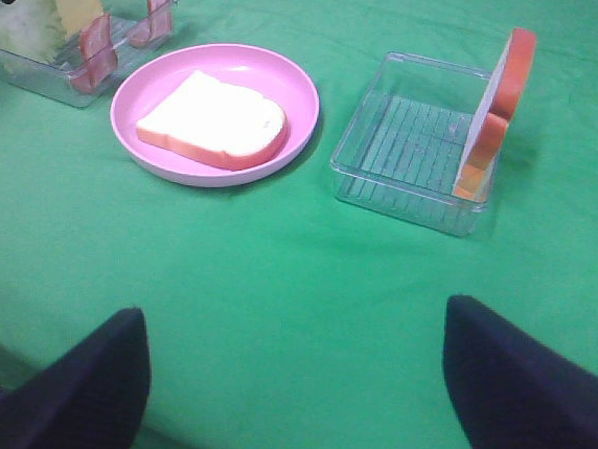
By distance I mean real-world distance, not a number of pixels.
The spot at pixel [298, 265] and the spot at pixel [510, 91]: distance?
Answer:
0.211m.
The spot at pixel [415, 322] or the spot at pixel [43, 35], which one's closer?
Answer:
The spot at pixel [415, 322].
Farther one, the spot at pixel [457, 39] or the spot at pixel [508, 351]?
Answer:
The spot at pixel [457, 39].
